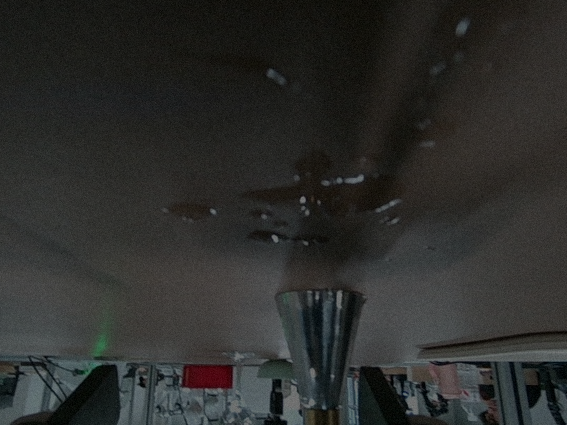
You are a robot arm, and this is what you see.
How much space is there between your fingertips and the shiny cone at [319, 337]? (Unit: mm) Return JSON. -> {"value_mm": 39}
